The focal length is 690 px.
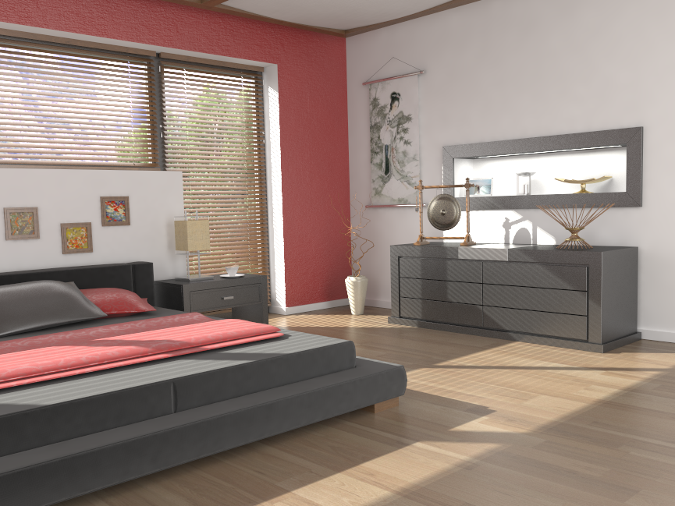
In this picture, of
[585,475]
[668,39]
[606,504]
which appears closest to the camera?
[606,504]

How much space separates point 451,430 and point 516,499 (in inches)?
26.3

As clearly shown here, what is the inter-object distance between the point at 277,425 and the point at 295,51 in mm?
4048

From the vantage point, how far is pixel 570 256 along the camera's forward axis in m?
4.23

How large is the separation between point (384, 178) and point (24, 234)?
117 inches

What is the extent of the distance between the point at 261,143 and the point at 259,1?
1318 millimetres

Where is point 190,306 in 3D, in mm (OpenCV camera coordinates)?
(-986, 358, 4660)

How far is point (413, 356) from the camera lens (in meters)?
4.15

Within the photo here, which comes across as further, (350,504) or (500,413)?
(500,413)

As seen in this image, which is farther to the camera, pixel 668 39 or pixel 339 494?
pixel 668 39

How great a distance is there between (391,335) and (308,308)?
1384mm

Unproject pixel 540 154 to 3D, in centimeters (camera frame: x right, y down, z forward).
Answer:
(153, -74, 523)

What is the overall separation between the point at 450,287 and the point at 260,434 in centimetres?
261

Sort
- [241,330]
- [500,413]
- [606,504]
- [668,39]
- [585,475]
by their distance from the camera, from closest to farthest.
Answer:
[606,504] → [585,475] → [500,413] → [241,330] → [668,39]

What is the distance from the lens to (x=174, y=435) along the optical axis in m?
2.33

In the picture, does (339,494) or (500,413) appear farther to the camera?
(500,413)

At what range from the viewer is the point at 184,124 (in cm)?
542

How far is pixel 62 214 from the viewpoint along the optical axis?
450 cm

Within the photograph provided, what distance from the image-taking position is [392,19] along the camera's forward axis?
5.47 meters

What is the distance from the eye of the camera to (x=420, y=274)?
5.11m

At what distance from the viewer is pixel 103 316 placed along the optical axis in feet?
13.0

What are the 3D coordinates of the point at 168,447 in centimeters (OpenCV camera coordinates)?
(-56, 65, 231)

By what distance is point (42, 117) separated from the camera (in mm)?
4734
